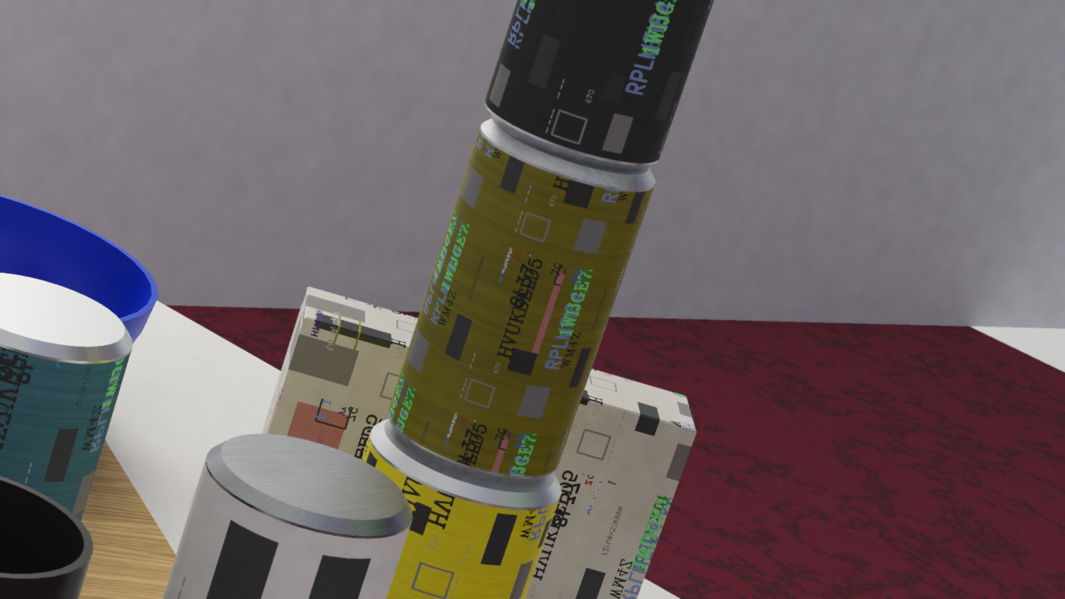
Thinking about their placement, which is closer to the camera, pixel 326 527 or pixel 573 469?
pixel 326 527

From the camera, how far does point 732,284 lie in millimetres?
5213

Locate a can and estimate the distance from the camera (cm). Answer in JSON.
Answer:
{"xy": [516, 309], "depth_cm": 101.7}

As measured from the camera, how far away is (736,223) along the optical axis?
5146 millimetres

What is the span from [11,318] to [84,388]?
36 millimetres

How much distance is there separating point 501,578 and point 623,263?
0.124 metres

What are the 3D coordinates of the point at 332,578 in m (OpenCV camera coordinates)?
(-0.067, 0.094, 0.965)

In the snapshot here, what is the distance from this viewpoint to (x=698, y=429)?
4579 mm

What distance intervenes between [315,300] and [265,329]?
3.176 m

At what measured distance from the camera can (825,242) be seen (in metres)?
5.343

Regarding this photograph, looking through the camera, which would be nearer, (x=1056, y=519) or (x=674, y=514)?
(x=674, y=514)

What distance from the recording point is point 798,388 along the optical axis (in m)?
4.973

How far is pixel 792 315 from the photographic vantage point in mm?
5370

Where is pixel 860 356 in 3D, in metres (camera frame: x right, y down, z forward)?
(0.605, 0.104, 5.302)

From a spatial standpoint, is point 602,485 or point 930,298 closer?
point 602,485

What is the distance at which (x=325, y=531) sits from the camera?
3.142 feet

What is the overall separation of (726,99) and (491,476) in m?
3.983

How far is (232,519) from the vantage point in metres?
0.963
